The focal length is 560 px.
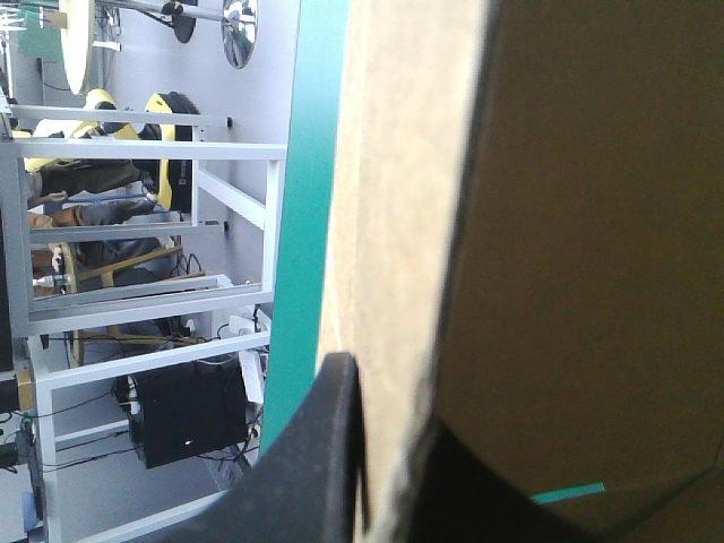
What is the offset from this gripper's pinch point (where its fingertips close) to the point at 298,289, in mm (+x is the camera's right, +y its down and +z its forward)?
(-64, 15, 460)

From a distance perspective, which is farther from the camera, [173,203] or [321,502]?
[173,203]

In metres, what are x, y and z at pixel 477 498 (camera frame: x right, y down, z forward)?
(0.014, 0.030, 0.066)

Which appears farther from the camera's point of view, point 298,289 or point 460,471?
point 298,289

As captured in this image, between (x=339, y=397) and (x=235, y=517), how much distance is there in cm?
3.3

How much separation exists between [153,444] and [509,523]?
10.335 feet

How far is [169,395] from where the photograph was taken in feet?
9.548

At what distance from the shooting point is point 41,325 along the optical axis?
2101 mm

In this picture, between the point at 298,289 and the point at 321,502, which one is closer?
the point at 321,502

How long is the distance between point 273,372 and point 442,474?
0.608m

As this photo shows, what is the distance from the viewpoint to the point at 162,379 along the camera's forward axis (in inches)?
113.66

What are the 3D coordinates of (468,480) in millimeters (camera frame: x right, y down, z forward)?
(14, 30, 71)

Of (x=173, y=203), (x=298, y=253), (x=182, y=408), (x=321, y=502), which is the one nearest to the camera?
(x=321, y=502)

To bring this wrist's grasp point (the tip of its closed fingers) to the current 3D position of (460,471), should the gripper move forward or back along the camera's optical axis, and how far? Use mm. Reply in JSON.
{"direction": "back", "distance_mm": 47}

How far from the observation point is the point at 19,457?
2191mm

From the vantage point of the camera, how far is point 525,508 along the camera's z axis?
0.064 meters

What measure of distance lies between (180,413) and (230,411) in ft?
0.911

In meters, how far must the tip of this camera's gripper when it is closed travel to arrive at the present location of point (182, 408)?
3.091

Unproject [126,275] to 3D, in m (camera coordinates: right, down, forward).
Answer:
(-1.891, 0.257, 4.595)

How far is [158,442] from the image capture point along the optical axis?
9.438ft

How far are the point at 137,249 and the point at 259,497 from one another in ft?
16.281

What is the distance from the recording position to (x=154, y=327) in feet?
14.805

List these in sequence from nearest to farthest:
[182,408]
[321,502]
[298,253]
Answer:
[321,502], [298,253], [182,408]

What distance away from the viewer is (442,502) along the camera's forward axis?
6.5 centimetres

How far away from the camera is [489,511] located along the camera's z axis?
2.48 inches
